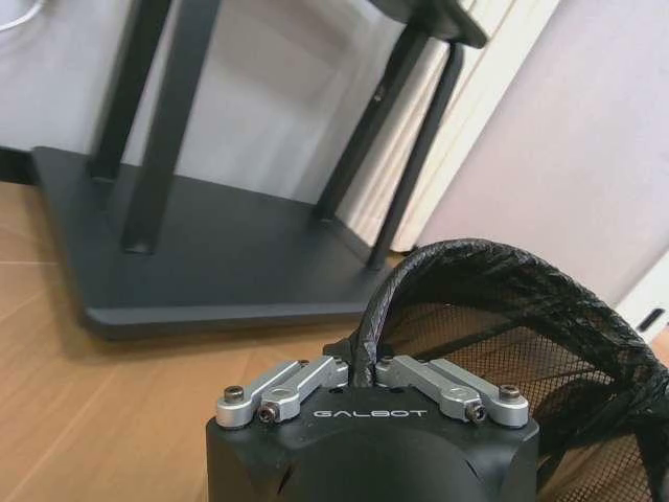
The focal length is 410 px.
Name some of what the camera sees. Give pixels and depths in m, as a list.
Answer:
- bin (523, 336): 0.286 m

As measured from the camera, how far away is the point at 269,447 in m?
0.118

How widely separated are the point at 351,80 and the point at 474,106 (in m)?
0.368

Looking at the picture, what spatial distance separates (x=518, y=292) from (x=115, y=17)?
73.4 centimetres

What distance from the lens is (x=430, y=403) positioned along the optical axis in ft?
0.459

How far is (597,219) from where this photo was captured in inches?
42.36

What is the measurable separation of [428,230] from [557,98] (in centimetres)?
53.4

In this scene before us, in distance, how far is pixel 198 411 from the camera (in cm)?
49.5

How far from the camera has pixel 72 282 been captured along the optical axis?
0.457 meters

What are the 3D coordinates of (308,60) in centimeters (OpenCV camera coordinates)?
(-6.1, -43.9, 92.1)

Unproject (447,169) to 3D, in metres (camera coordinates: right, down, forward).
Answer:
(0.343, -0.264, 1.266)

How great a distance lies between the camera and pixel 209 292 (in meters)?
0.563

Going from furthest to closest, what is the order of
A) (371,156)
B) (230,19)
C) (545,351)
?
(371,156)
(230,19)
(545,351)

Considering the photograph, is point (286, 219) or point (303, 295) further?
point (286, 219)

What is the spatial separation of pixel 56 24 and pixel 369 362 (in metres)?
0.736

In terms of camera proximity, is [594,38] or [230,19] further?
[594,38]

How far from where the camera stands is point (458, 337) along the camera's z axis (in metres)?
0.290

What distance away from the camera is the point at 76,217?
555 millimetres
